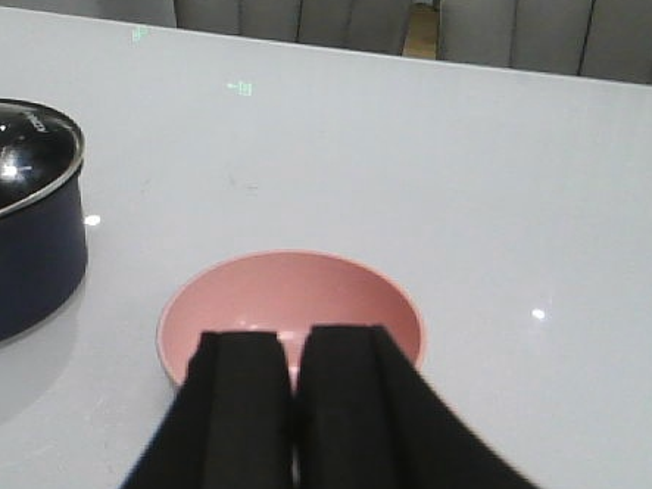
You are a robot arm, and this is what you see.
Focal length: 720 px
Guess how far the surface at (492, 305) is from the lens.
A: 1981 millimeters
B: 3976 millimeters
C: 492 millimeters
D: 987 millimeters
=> C
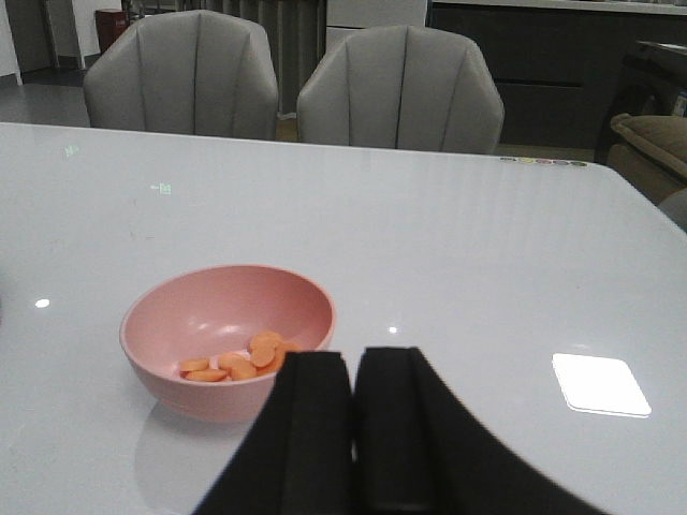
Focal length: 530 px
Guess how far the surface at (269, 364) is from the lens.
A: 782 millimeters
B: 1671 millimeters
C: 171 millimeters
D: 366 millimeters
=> D
